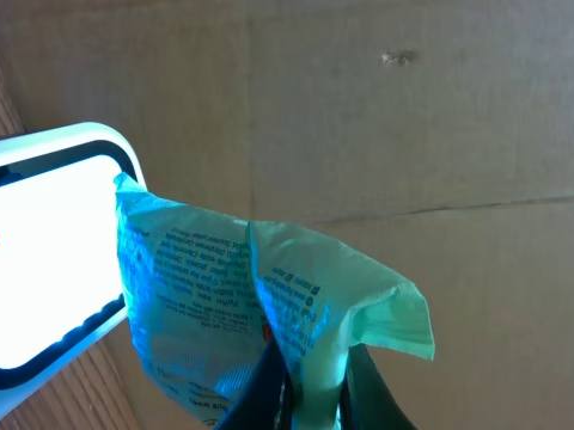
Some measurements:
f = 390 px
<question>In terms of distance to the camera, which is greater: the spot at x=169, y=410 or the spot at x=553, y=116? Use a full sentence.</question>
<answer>In this photo, of the spot at x=169, y=410 and the spot at x=553, y=116, the more distant one is the spot at x=169, y=410.</answer>
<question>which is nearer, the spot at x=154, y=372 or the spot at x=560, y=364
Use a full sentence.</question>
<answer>The nearer to the camera, of the spot at x=154, y=372 and the spot at x=560, y=364, is the spot at x=154, y=372.</answer>
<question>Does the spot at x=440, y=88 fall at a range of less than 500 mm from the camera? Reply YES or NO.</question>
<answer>YES.</answer>
